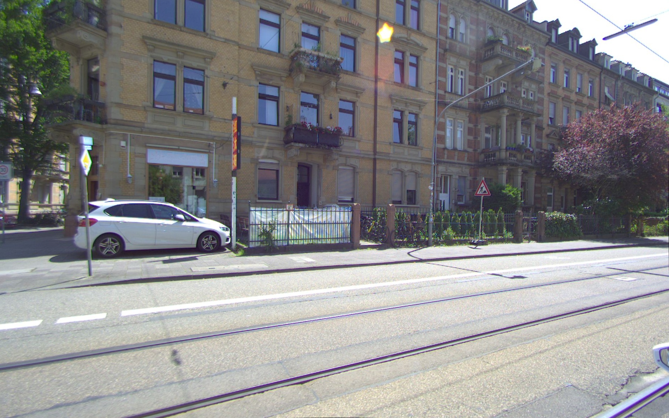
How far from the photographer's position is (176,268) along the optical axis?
25.9ft

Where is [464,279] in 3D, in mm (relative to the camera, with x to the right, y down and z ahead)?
(2732, 1403, 7364)

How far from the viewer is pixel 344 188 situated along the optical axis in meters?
19.9

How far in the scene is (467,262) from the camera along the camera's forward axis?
33.1 ft

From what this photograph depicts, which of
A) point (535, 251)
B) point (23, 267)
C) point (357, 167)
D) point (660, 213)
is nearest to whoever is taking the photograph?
point (23, 267)

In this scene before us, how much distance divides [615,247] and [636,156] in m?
8.95

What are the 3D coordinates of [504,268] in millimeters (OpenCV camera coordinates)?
(4380, 1435, 8997)

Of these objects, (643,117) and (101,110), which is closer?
(101,110)

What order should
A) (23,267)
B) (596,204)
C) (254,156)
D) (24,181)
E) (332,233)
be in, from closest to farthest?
1. (23,267)
2. (332,233)
3. (254,156)
4. (596,204)
5. (24,181)

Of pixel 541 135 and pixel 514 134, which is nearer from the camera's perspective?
pixel 514 134

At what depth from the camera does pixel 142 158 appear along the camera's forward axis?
47.4ft

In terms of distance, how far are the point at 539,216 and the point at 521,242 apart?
12.1ft

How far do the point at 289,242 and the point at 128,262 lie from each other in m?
4.69

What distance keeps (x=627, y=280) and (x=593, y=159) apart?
17337 millimetres

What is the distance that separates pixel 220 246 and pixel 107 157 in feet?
21.6

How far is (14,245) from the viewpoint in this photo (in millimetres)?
11325

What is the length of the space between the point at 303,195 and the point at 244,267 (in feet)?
38.3

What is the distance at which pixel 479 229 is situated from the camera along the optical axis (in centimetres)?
1674

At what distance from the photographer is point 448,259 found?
10699mm

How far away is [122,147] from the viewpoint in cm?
1410

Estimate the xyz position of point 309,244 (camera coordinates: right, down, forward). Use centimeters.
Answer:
(-96, 111, 1190)

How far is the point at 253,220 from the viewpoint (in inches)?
435

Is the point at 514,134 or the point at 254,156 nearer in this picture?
the point at 254,156
